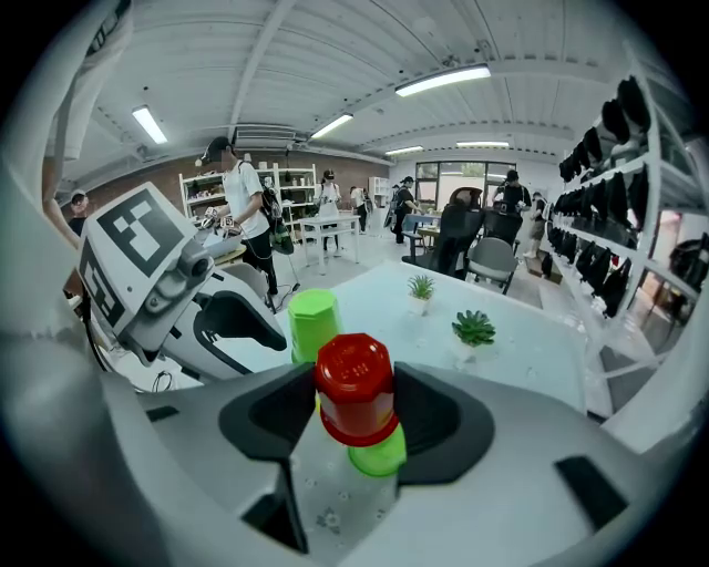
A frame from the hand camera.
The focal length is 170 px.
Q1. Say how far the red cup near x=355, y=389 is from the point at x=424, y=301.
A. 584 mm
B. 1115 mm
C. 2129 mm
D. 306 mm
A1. D.

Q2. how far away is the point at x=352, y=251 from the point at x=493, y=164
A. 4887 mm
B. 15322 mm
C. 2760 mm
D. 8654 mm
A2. A.

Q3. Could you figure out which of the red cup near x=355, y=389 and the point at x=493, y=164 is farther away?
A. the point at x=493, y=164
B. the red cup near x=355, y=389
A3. A.

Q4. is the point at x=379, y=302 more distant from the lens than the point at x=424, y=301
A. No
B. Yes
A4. B.

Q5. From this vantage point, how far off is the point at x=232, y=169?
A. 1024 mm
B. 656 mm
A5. A.

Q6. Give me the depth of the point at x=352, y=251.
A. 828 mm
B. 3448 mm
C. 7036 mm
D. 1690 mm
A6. B.

